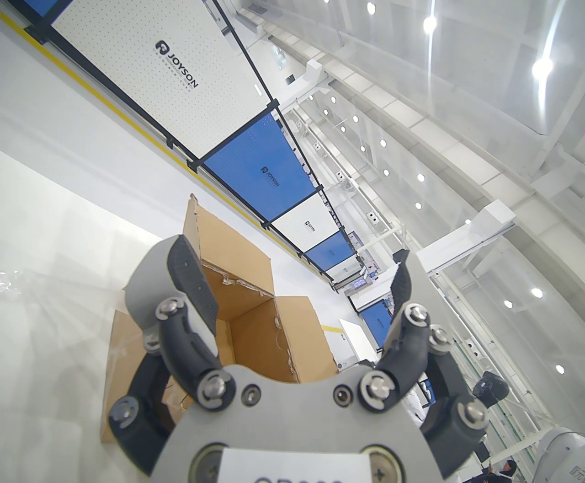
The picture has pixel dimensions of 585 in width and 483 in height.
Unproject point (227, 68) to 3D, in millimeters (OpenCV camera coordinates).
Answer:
(-628, -1533, 1866)

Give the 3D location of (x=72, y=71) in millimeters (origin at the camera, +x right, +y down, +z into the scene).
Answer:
(-1650, -1241, 1408)

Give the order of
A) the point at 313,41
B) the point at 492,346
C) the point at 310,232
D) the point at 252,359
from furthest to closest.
the point at 313,41
the point at 492,346
the point at 310,232
the point at 252,359

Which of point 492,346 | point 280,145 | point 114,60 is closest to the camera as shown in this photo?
point 114,60

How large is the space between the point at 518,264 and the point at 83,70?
32.340ft

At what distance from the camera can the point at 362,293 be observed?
24.379 feet

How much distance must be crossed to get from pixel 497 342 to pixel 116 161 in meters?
10.556

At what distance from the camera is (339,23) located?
785.5 centimetres

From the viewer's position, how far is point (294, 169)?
2.995m

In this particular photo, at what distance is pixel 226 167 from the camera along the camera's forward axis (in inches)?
102.35

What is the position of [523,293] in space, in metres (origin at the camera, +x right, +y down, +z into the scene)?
(7.237, 1.696, 6.515)

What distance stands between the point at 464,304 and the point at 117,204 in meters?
9.923

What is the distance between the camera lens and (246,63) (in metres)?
1.885

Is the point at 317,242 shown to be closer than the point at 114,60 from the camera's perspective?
No

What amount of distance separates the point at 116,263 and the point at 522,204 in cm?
881.7

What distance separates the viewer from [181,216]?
1.810 m

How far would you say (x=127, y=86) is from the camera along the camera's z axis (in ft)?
5.554

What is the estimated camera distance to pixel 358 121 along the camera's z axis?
368.65 inches

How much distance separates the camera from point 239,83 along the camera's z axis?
6.511ft

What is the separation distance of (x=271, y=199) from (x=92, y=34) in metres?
2.346

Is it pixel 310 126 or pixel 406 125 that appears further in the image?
pixel 310 126

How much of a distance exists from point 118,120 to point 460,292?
33.049 ft

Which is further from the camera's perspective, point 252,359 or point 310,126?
point 310,126
